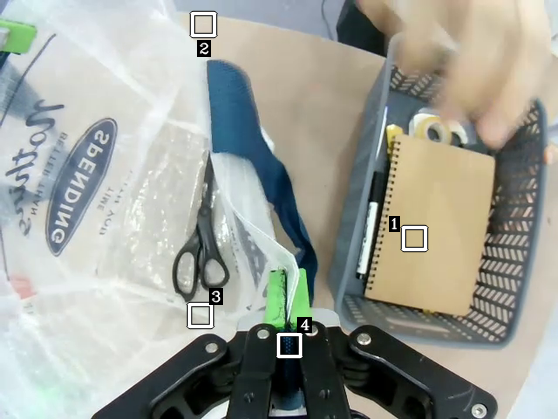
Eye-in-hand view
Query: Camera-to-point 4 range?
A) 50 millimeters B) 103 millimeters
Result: B
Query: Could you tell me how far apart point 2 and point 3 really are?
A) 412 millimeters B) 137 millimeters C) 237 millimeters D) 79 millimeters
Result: A
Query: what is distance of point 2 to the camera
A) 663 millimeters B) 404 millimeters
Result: B
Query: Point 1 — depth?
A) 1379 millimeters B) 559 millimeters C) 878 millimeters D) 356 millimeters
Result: D
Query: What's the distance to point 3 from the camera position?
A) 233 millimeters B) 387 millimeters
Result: B
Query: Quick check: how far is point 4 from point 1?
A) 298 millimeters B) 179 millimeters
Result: A
